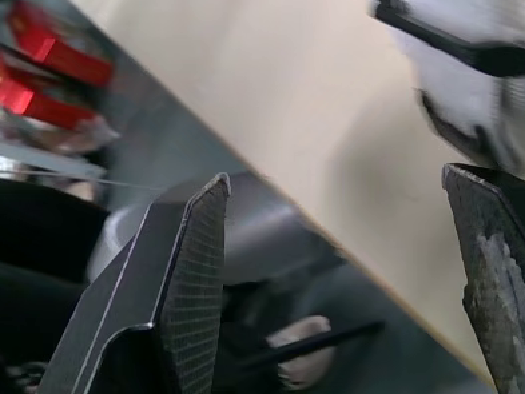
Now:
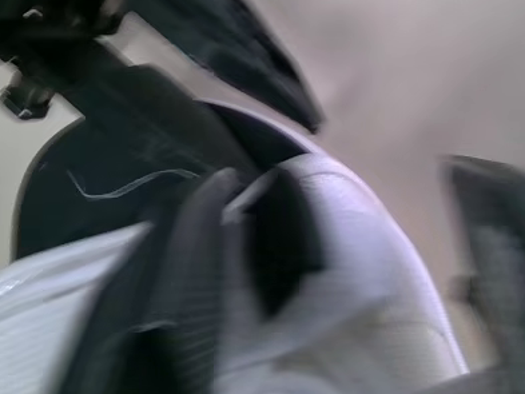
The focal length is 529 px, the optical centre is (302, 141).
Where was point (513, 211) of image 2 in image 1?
on the gripper
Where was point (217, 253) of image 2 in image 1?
on the gripper
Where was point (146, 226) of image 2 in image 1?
on the gripper
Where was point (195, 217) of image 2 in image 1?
on the gripper
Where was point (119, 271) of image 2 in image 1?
on the gripper
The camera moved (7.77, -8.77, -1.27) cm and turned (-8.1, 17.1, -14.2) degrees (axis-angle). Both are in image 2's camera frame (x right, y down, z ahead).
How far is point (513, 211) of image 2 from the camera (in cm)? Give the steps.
Match in image 1: it moves with the camera, so can't triangulate
Depth ≈ 7.6 cm
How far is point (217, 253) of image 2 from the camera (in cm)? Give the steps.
Match in image 1: it moves with the camera, so can't triangulate
Depth ≈ 8.6 cm
